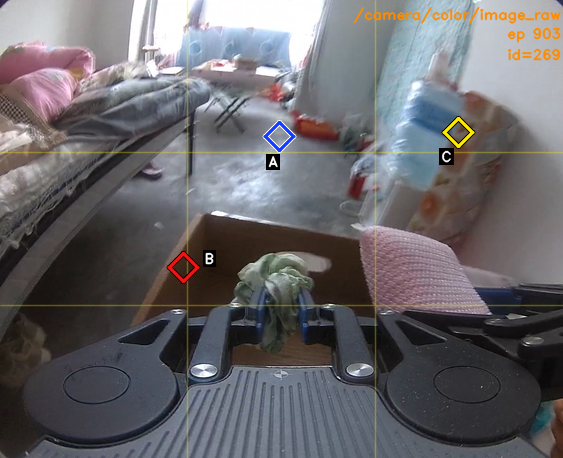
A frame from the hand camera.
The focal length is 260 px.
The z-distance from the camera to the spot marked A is 2.1 m.
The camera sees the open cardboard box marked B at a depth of 0.3 m.
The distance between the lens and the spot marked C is 0.6 m.
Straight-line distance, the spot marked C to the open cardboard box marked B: 0.8 m.
